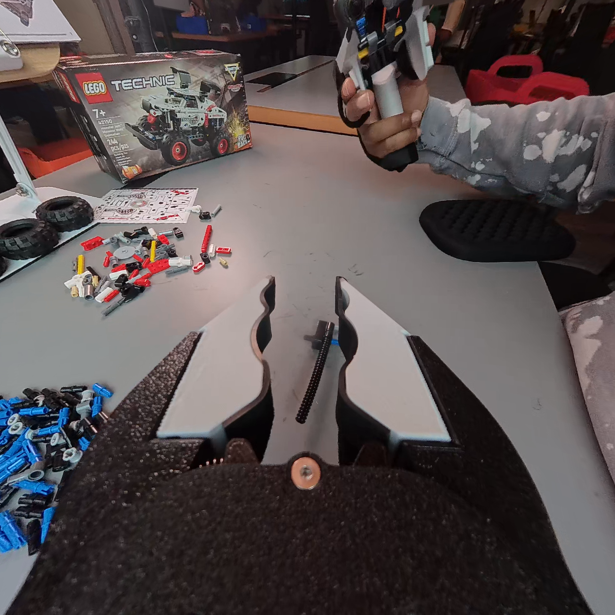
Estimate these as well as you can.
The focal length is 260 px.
**Question:** How far off is the spot at (93, 248) from whoever took this picture (cm)? Just the number.
**Answer:** 31.3

**Question:** The spot at (485, 56) vs the spot at (430, 326), which is nearer the lens?
**Answer:** spot at (430, 326)

**Question:** How far away does the spot at (50, 329) sit from the point where this was shot (cm)? Just the number.
**Answer:** 23.6

